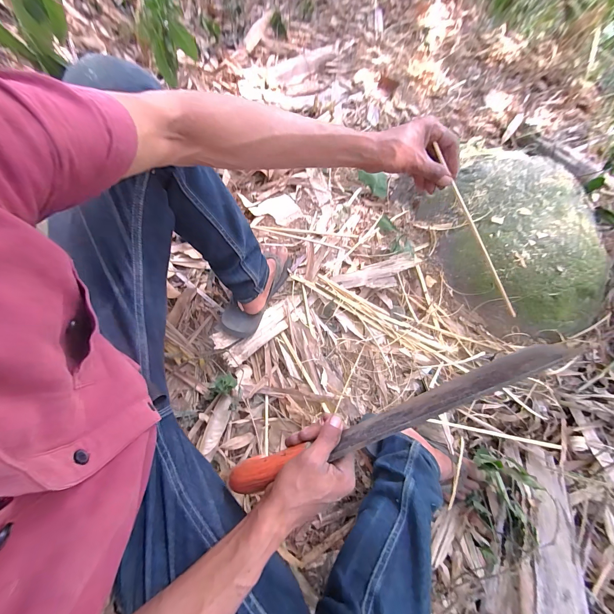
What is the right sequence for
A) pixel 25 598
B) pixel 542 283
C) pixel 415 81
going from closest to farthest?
pixel 25 598, pixel 542 283, pixel 415 81

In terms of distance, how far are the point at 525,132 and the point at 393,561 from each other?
1518 millimetres

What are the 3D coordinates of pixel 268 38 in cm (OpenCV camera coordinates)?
(-15.8, -111.3, 117.3)

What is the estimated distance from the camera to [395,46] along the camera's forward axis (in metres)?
1.352

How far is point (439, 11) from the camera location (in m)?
1.416

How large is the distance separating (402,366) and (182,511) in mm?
477

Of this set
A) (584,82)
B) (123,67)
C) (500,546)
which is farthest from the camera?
(584,82)

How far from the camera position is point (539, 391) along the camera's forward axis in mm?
614

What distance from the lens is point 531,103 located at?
1411mm

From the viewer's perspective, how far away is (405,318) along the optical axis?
0.655m

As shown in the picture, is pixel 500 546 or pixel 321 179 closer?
pixel 500 546

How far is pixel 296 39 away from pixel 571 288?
1.452 meters

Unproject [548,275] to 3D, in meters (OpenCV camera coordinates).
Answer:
(0.500, -0.065, 0.586)

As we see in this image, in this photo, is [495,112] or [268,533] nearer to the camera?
[268,533]

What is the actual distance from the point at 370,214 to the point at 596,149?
1265mm

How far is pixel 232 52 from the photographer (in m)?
1.131

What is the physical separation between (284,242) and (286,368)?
347 millimetres

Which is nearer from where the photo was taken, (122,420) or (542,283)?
(122,420)

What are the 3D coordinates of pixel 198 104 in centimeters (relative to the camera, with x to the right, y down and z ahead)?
(-10.4, -19.5, 27.2)

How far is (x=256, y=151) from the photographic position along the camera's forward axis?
0.313 metres

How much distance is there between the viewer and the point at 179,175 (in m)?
0.364

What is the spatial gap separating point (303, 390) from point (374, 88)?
1.327 meters

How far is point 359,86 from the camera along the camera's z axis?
1208mm
